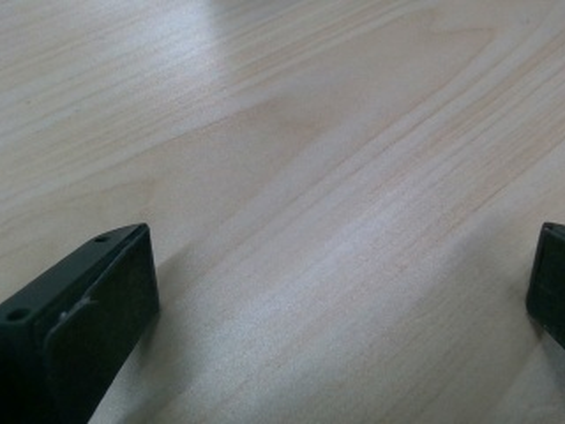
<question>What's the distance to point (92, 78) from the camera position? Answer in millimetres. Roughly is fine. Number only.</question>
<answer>137</answer>
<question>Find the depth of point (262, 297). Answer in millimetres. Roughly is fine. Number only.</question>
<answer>99</answer>
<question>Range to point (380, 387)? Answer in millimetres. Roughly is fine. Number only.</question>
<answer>88</answer>
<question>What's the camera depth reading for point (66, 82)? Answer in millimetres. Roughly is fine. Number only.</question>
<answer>137</answer>
